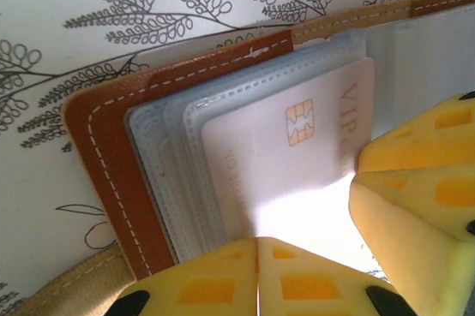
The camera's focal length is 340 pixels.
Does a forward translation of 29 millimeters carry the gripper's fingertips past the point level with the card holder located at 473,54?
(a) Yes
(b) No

(b)

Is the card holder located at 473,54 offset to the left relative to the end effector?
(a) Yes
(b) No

(b)

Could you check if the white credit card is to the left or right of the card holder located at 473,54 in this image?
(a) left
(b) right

(a)

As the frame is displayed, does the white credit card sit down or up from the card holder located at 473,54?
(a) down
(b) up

(a)

